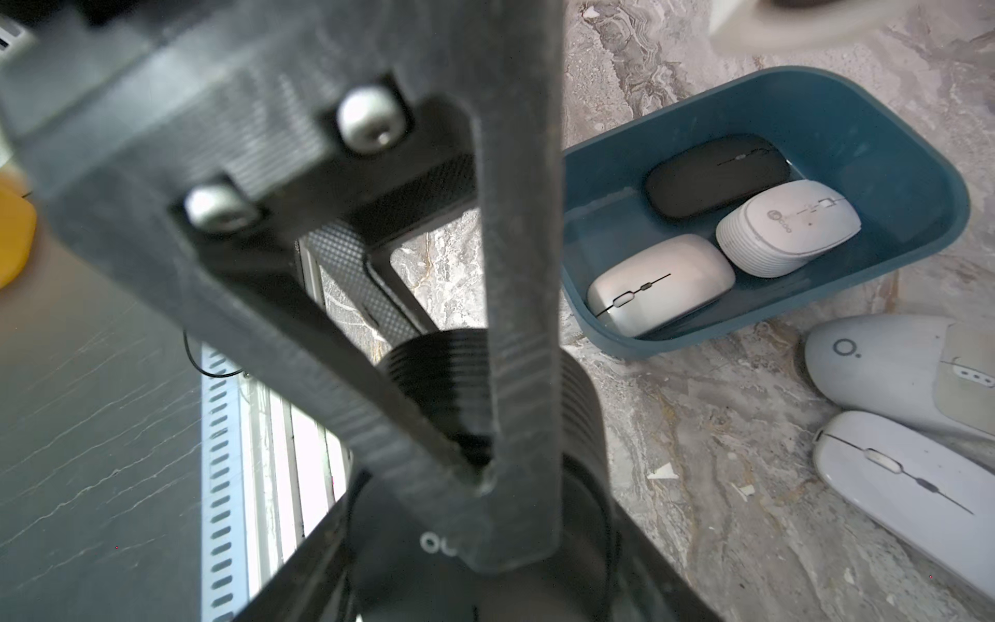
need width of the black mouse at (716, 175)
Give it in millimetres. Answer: 57 millimetres
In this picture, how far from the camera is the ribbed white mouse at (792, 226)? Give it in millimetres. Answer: 252 millimetres
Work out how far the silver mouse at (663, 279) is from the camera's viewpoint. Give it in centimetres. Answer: 26.4 centimetres
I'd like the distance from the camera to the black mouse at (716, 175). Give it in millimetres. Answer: 294 millimetres
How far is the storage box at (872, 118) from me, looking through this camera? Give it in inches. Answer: 9.5 inches
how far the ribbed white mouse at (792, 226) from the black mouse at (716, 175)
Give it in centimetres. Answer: 7.0 centimetres
